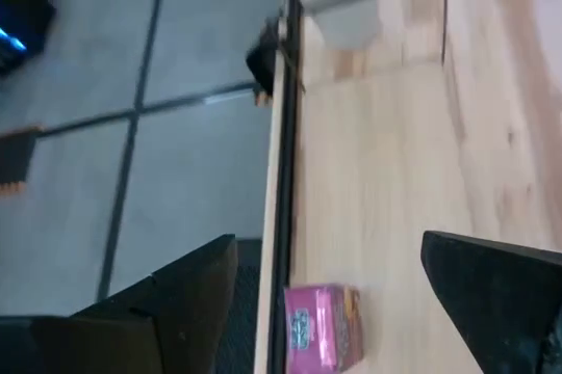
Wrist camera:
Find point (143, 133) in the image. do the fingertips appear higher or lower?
lower

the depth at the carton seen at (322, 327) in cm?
28.4 centimetres

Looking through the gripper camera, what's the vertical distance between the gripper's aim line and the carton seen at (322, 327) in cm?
down: 15.1 centimetres

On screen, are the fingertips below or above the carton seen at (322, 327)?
above

